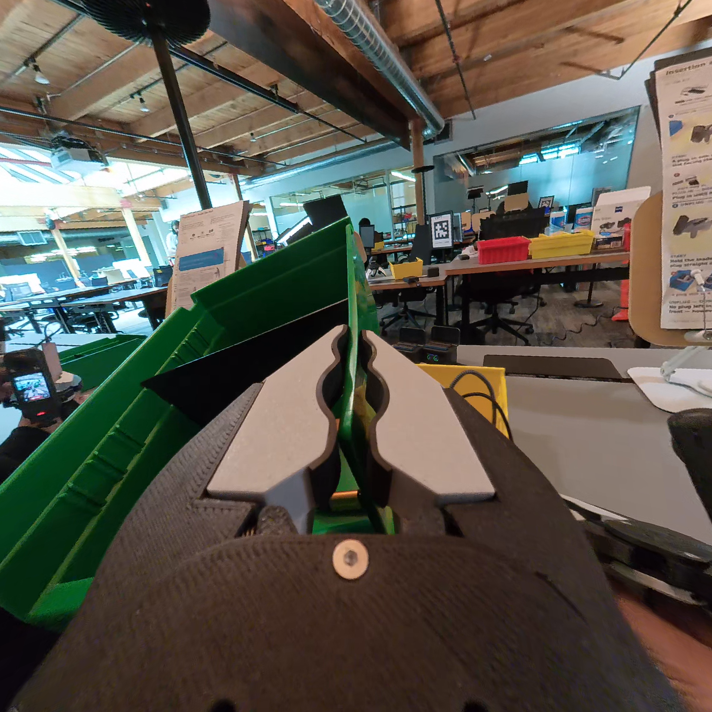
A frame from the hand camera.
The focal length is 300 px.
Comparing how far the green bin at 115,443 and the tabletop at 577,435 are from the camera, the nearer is the green bin.
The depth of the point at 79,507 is 18 cm.
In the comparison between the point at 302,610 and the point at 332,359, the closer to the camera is the point at 302,610.
